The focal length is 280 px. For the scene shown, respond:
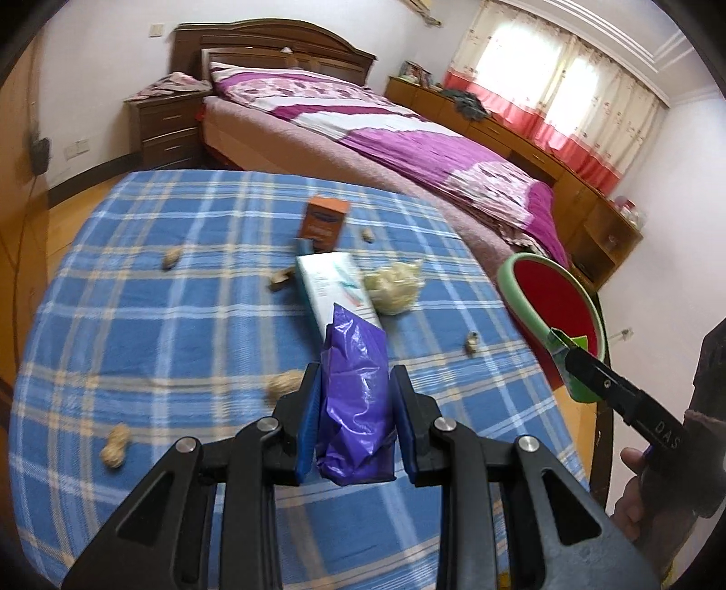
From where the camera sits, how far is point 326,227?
282 mm

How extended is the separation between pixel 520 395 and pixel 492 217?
0.65 m

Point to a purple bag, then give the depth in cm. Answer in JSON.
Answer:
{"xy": [354, 400], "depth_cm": 10.0}

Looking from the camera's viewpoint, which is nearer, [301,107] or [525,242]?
[525,242]

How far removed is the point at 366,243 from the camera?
34.6 centimetres

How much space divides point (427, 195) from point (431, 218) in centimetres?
39.8

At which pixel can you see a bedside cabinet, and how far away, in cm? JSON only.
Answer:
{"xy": [166, 124], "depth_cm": 101.5}

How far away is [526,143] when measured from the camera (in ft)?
7.24

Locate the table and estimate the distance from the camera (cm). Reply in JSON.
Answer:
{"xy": [135, 317], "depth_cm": 18.1}

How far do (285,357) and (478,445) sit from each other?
0.17 m

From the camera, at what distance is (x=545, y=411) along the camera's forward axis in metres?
0.25

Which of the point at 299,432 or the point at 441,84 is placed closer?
the point at 299,432

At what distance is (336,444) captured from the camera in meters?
0.09

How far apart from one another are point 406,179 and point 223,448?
0.91 meters

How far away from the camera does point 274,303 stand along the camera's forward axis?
9.47 inches

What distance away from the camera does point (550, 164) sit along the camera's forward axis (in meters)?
2.14

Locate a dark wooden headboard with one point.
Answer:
(272, 49)

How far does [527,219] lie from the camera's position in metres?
0.72

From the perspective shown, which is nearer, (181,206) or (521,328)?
(181,206)

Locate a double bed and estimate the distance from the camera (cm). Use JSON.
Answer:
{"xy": [386, 135], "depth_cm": 94.9}

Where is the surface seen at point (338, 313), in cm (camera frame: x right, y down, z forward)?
(-1.0, 0.6, 12.7)

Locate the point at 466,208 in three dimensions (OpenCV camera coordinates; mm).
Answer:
(328, -282, 785)
